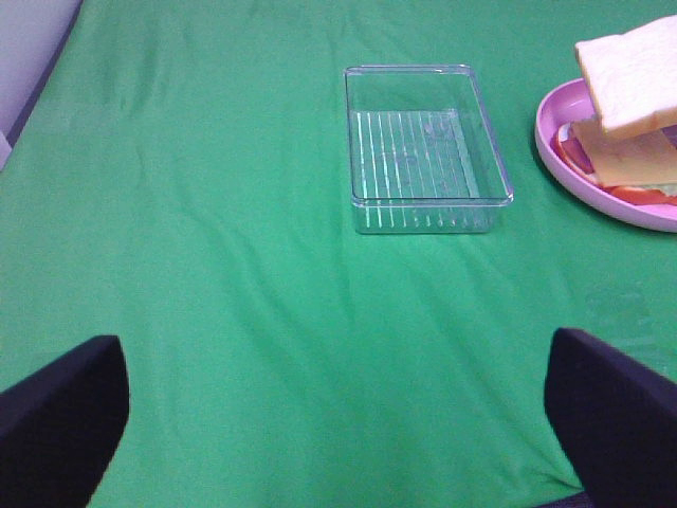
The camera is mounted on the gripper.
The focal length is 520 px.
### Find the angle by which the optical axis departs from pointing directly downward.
37 degrees

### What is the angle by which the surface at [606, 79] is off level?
28 degrees

